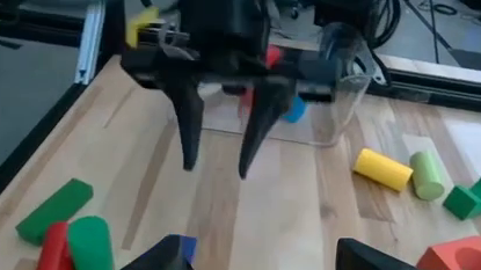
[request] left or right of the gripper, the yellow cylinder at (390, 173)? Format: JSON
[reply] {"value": "right"}
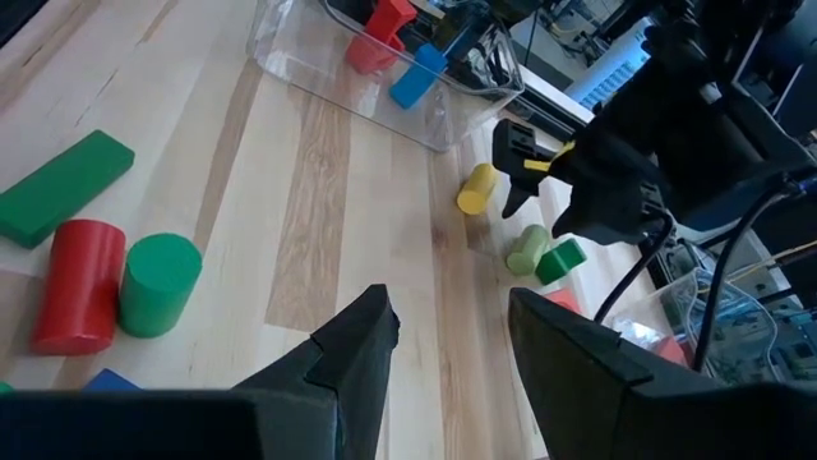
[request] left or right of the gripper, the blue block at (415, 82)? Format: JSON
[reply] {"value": "left"}
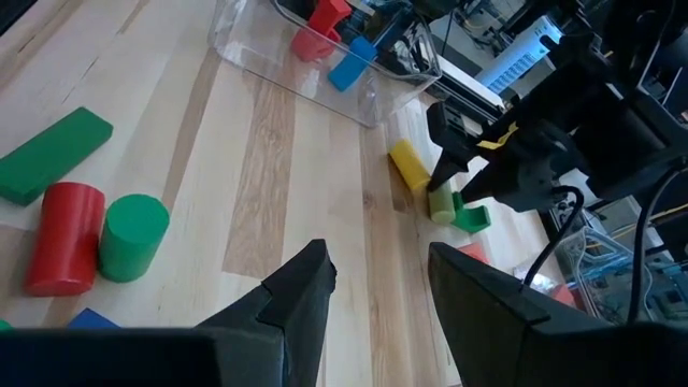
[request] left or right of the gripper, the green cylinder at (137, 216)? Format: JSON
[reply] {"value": "left"}
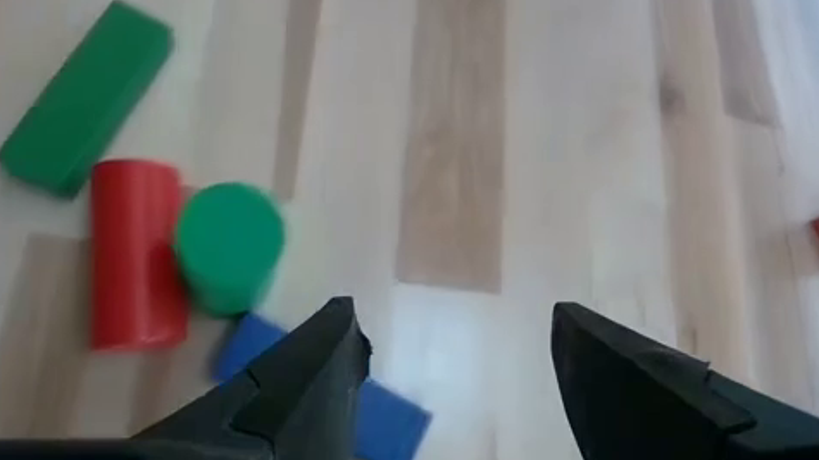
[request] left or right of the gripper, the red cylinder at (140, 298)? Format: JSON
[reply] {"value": "left"}
